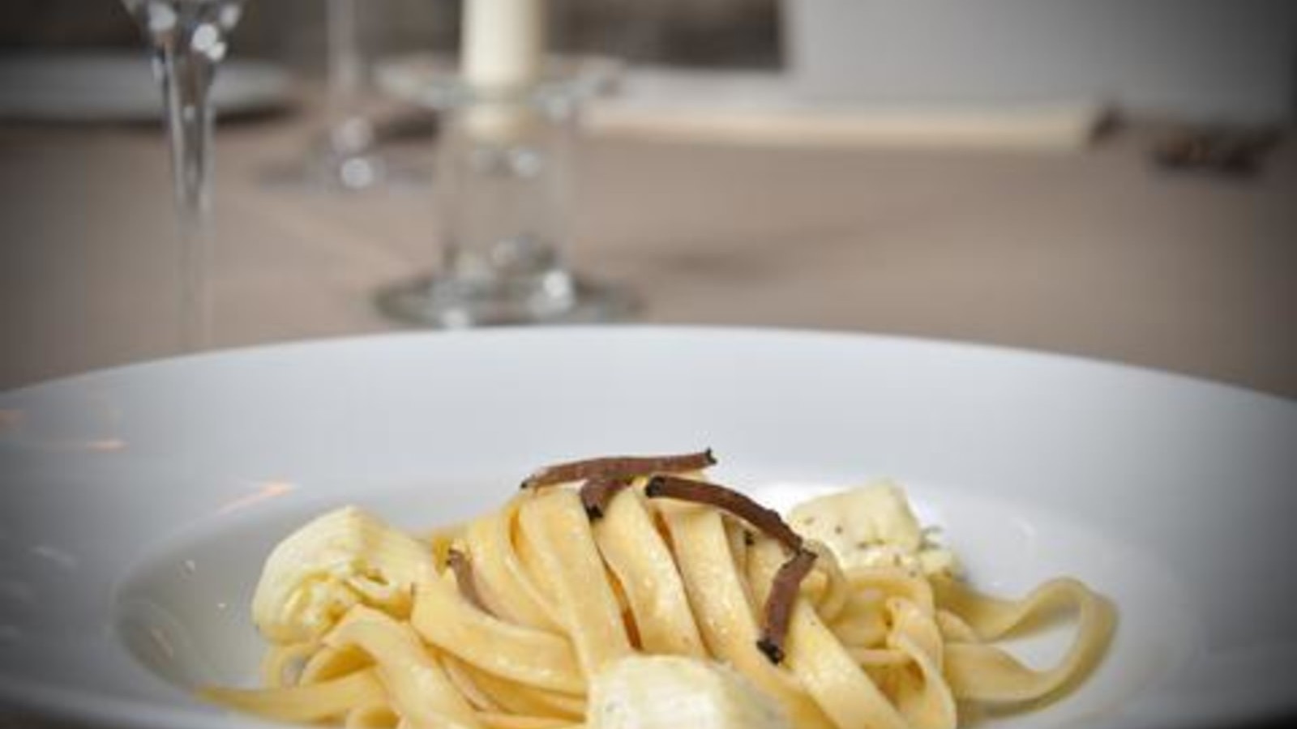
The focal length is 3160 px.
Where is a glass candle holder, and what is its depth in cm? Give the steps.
Location: (506, 211)
Opposite edges: (496, 325), (516, 88)
Size in pixels = √((516 − 496)² + (325 − 88)²) = 238 px
Physical size ≈ 6.4 cm
Depth = focal length × physical size ÷ size in pixels = 3160 × 6.4 ÷ 238 = 85.0 cm
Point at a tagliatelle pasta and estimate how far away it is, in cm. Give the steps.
Location: (622, 602)
Opposite edges: (259, 608), (1109, 621)
Size in pixels = √((1109 − 259)² + (621 − 608)²) = 850 px
Physical size ≈ 15.3 cm
Depth = focal length × physical size ÷ size in pixels = 3160 × 15.3 ÷ 850 = 56.9 cm
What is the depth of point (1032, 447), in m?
0.647
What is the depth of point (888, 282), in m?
0.882
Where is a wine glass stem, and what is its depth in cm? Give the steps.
Location: (191, 179)
Opposite edges: (183, 47), (196, 347)
Size in pixels = √((196 − 183)² + (347 − 47)²) = 300 px
Physical size ≈ 6.9 cm
Depth = focal length × physical size ÷ size in pixels = 3160 × 6.9 ÷ 300 = 72.7 cm
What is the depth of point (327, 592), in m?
0.577
